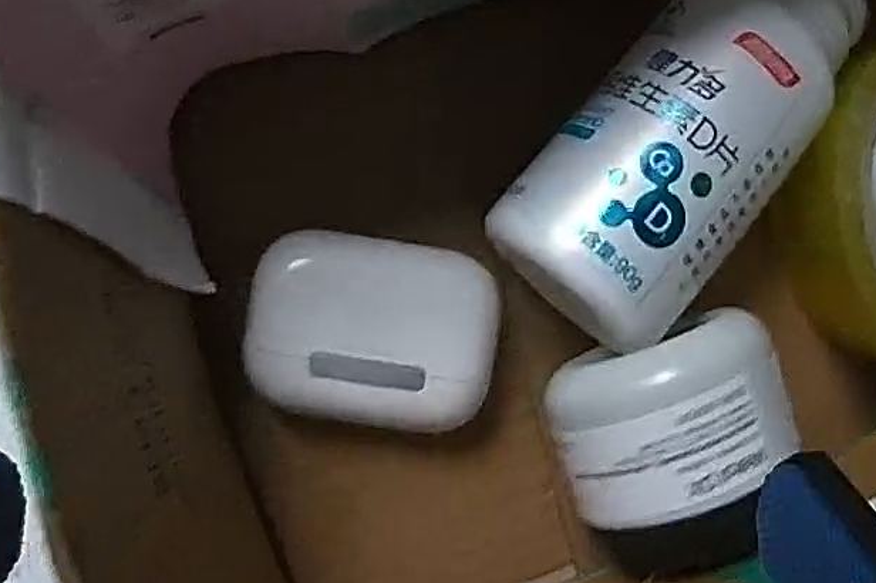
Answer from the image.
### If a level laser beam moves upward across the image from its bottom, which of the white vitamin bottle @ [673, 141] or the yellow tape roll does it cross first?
the yellow tape roll

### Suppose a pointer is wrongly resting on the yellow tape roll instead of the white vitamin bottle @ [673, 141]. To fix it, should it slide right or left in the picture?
left

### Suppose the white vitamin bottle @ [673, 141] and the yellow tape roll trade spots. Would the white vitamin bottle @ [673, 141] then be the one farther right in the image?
yes

